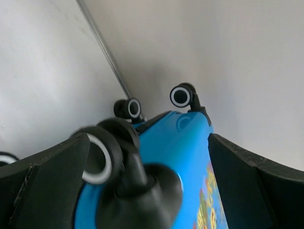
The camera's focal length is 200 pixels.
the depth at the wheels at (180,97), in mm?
444 mm
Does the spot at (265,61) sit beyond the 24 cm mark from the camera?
yes
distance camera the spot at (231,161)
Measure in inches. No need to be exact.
4 in
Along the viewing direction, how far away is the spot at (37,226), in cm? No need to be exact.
9 cm
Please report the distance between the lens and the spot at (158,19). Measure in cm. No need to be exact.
45 cm
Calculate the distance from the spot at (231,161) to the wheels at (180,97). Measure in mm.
348 mm
